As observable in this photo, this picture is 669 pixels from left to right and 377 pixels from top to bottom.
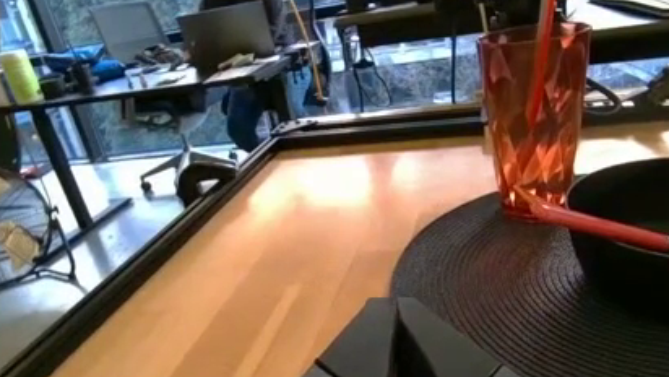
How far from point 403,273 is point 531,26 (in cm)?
25.5

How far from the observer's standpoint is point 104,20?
3.342 metres

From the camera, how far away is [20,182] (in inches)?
105.54

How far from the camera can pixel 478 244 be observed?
45.1 centimetres

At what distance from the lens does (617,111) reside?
26.99 inches

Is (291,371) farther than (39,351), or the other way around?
(39,351)

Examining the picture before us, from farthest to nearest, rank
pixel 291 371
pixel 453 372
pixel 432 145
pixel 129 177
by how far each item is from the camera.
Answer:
pixel 129 177 → pixel 432 145 → pixel 291 371 → pixel 453 372

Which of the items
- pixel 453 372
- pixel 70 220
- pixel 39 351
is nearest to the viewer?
pixel 453 372

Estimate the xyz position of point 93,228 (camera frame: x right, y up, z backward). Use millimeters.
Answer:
(-1397, -234, -3044)

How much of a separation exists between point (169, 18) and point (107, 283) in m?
3.589

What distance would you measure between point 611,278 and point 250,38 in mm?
2188

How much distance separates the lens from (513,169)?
47.0 centimetres

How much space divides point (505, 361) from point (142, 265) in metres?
0.356

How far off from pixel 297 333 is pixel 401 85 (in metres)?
2.913

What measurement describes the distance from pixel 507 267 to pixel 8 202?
9.217ft

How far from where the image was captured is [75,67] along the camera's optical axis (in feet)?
8.370

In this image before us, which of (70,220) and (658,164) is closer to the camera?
(658,164)

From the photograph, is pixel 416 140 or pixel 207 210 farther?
pixel 416 140

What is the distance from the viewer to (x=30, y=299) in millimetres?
2383

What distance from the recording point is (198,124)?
131.06 inches

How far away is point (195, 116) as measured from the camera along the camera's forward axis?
3221mm

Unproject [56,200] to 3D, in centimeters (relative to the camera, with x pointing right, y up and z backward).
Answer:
(-176.1, -8.1, -333.5)

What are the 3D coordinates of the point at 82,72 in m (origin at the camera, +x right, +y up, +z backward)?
(-1.200, 0.548, -2.553)
